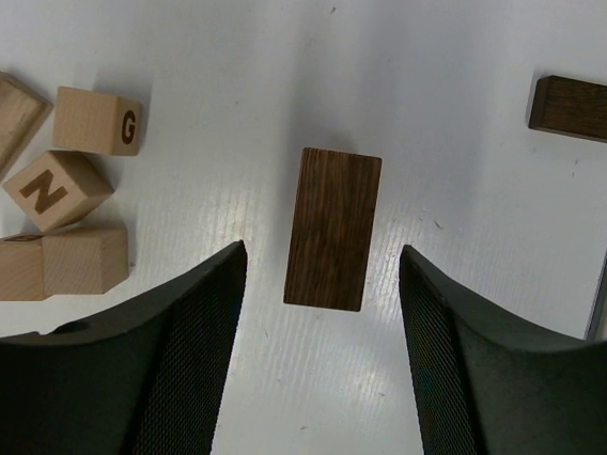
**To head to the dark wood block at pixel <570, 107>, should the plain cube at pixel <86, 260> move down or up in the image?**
up

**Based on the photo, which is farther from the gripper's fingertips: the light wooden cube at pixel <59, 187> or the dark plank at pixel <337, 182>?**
light wooden cube

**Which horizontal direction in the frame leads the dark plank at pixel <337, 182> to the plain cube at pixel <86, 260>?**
left

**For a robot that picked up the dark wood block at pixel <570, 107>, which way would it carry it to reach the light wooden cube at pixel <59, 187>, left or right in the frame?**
left

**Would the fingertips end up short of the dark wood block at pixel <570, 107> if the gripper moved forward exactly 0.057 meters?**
yep

